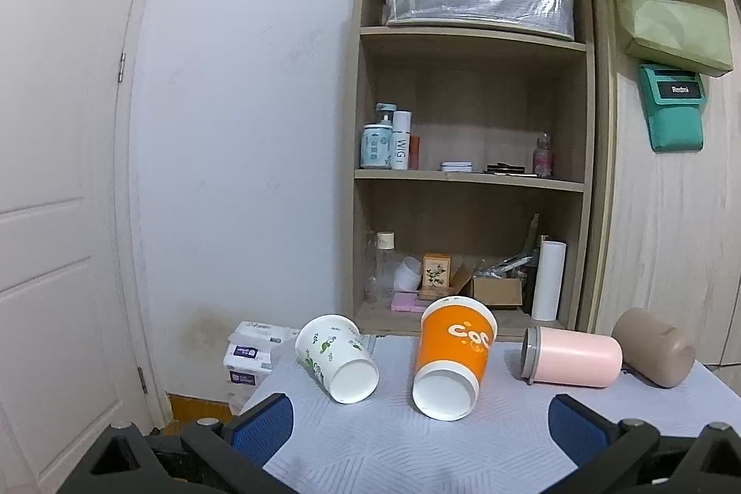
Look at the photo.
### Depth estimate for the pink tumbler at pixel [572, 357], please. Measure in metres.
About 0.415 m from the camera.

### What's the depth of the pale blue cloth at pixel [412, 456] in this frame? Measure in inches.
It's about 12.4 in away.

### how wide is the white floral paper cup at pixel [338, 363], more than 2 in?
yep

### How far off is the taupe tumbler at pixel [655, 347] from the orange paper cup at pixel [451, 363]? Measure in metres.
Somewhere around 0.265 m.

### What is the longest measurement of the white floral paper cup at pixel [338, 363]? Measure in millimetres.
Somewhere around 100 mm.

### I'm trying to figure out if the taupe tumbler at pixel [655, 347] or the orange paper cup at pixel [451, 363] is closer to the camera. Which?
The orange paper cup is nearer.

